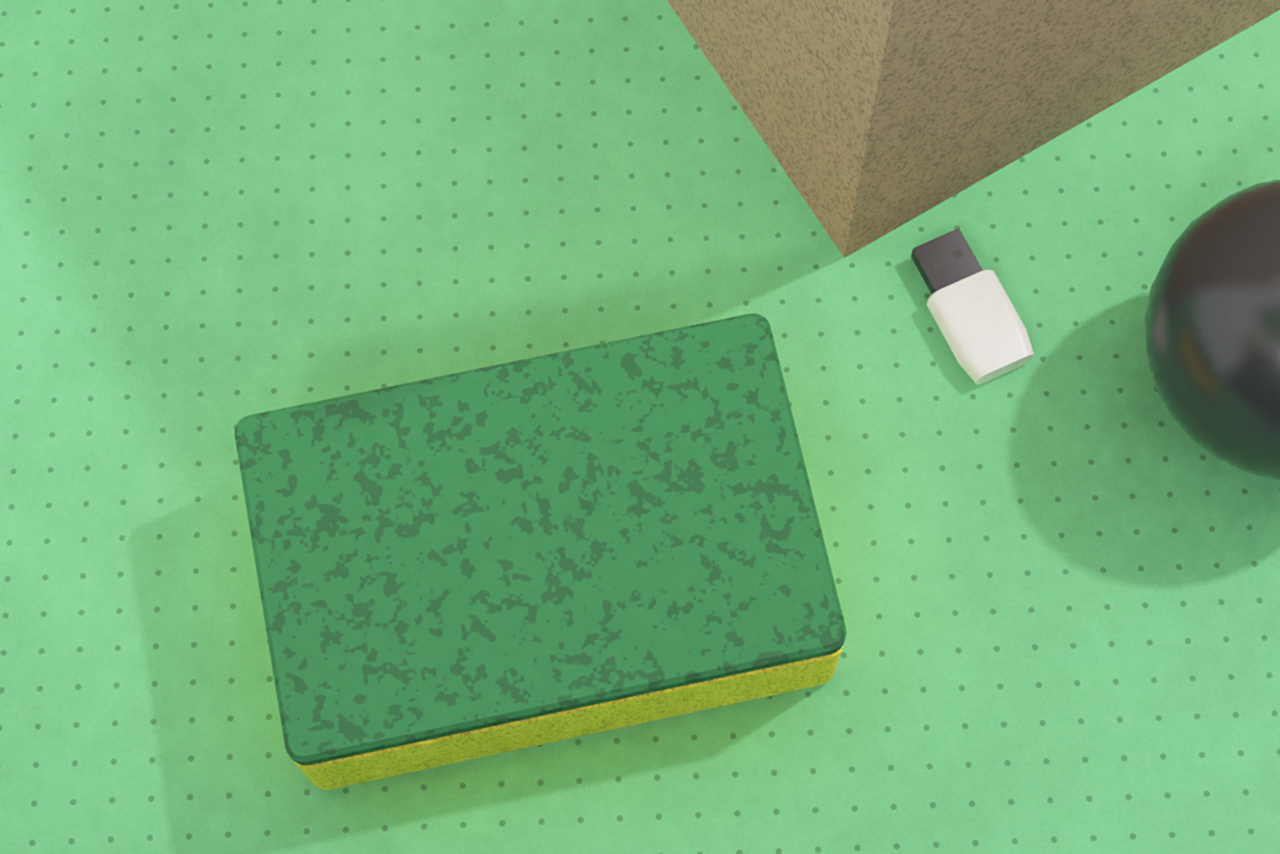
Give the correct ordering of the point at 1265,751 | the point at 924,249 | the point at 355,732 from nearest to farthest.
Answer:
the point at 355,732 → the point at 1265,751 → the point at 924,249

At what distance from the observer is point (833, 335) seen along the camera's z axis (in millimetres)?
500

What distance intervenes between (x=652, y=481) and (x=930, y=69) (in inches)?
3.91

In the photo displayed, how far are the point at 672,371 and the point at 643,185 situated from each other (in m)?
0.069

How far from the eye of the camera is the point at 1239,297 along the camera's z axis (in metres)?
0.440

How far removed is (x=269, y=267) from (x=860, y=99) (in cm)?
14.8

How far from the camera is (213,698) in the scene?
475 mm

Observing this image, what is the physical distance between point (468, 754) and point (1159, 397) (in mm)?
172

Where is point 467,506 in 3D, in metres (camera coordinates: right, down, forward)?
(-0.035, 0.016, 0.451)

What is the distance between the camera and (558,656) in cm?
44.1

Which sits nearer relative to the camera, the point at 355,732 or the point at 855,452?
the point at 355,732

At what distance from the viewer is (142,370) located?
0.499 metres

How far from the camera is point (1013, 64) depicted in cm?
45.8

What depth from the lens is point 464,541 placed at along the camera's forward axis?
17.66 inches

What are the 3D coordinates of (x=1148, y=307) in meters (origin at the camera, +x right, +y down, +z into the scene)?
(0.107, -0.025, 0.468)

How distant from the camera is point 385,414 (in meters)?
0.457
